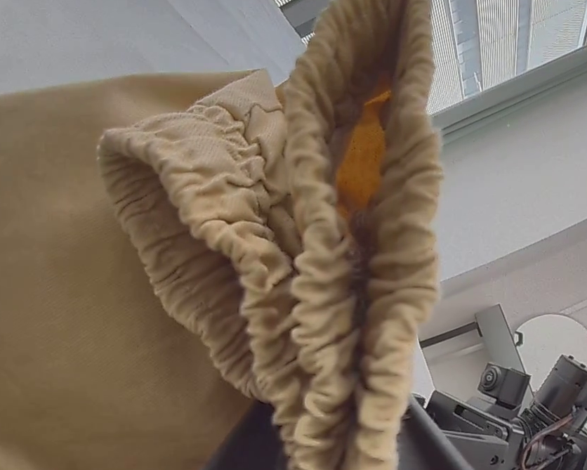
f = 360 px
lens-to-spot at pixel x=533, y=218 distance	1.73 meters
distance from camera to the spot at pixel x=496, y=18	1.35 meters
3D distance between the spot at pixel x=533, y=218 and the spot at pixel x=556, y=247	0.52 meters
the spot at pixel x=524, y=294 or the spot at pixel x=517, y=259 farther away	the spot at pixel x=524, y=294
